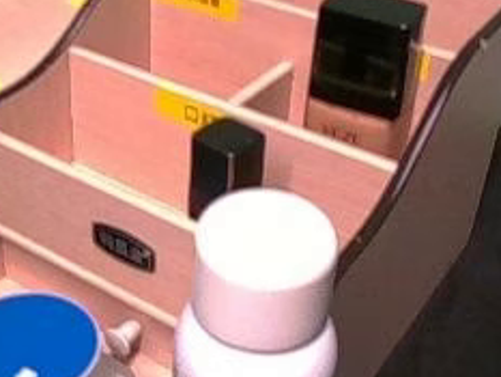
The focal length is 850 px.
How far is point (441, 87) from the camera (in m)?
0.305
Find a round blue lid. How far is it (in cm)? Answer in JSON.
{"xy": [24, 347], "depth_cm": 29.2}
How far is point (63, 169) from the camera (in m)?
0.324
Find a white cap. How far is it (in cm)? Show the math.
Position in the image: (263, 240)
Edge pixels: (258, 350), (270, 191)
Size in the image = √((270 - 258)² + (350 - 191)²) = 159 px
Real size ≈ 4.0 cm
Depth = focal length × real size / size in the image = 850 × 4.0 / 159 = 21.4 cm
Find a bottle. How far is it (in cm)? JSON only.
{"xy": [254, 332], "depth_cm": 20.3}
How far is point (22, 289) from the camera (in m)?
0.389
